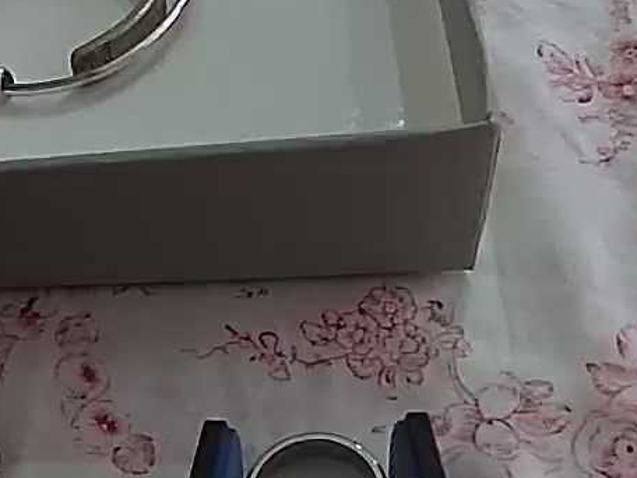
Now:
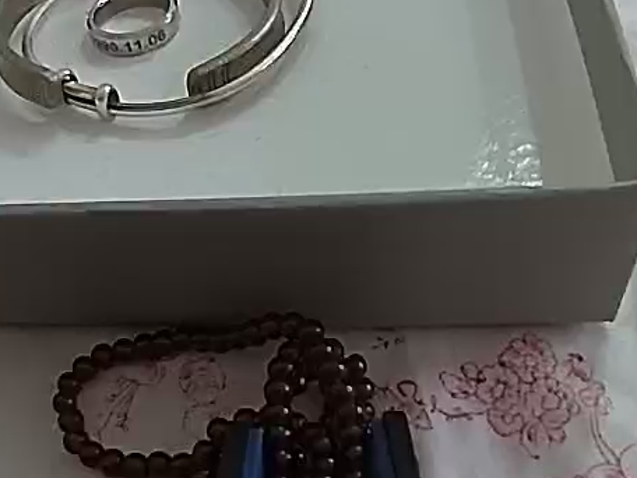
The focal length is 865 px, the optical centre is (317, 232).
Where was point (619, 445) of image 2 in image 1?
[476, 385]
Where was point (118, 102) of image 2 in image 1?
[11, 84]
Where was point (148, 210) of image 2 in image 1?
[11, 168]
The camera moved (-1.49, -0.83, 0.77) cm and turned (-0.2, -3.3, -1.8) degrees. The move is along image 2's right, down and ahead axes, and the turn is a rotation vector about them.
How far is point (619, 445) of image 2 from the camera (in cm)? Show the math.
Match in image 1: (476, 385)
Lens distortion: too large to triangulate
Depth ≈ 12.9 cm
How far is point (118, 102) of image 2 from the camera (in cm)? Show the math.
Match in image 1: (11, 84)
Lens distortion: too large to triangulate
Depth ≈ 17.8 cm
